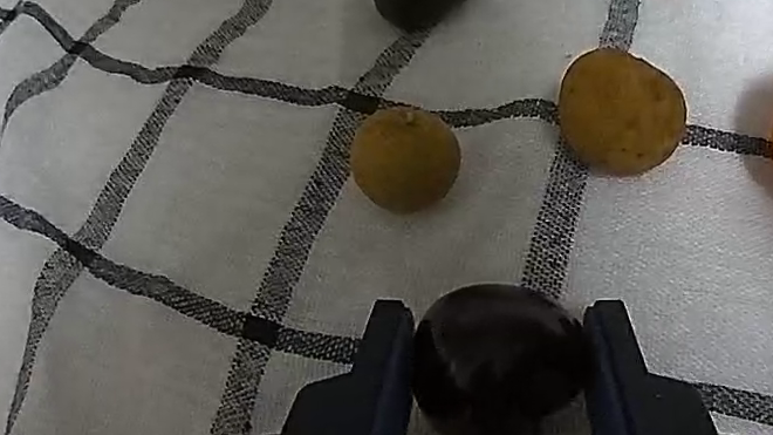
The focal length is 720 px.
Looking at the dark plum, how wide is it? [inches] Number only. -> 1.1
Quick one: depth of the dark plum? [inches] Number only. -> 4.1
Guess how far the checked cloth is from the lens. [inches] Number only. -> 5.9
